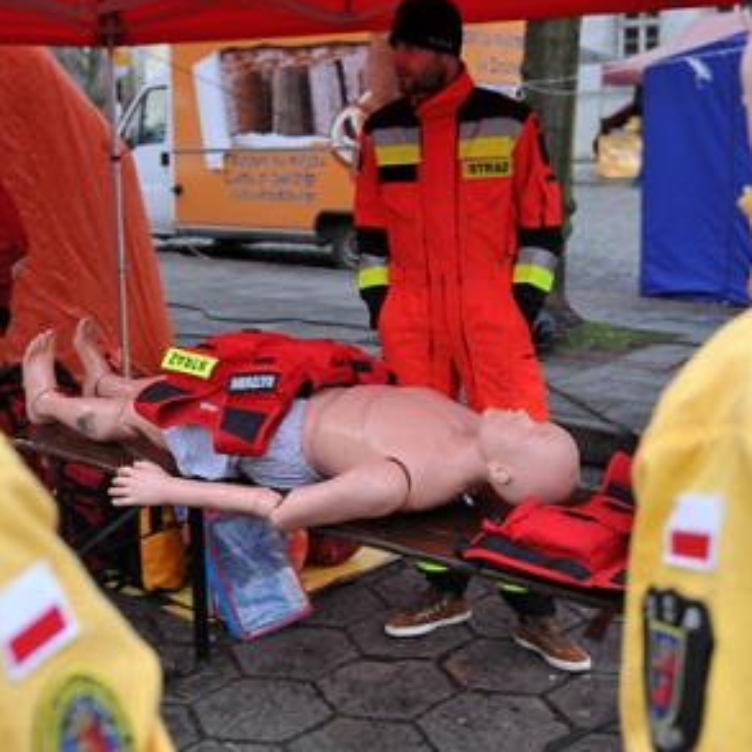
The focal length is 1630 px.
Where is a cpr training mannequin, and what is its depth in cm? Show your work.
Position in the image: (332, 445)
Endpoints: (29, 414), (578, 470)
Apparent span = sqrt((578 - 29)**2 + (470 - 414)**2) = 552 px
Real span ~ 132.3 cm
Distance = focal length * real span / apparent span = 1630 * 132.3 / 552 = 390.7 cm
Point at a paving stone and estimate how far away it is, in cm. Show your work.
Position in the image: (491, 727)
Endpoints: (422, 727), (565, 727)
Apparent span = 565 - 422 = 143 px
Real span ~ 35.6 cm
Distance = focal length * real span / apparent span = 1630 * 35.6 / 143 = 405.8 cm
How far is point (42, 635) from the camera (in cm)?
186.3
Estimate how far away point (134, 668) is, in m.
1.94
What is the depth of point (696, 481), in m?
1.99
